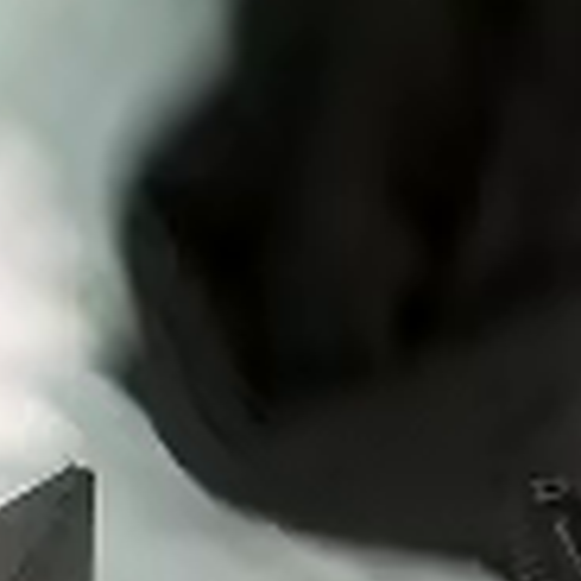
range to the spot at pixel (104, 318):
31 cm
straight-line distance the spot at pixel (104, 318) to the spot at pixel (28, 47):
6 cm
the spot at pixel (53, 34) camera range:
29 cm
the spot at pixel (116, 268) distance from the spot at pixel (53, 34):
5 cm
camera range to the spot at pixel (293, 135):
31 cm
3D dist the spot at pixel (293, 135) to the spot at pixel (186, 350):
5 cm
the spot at pixel (15, 489) depth (from camera):
30 cm
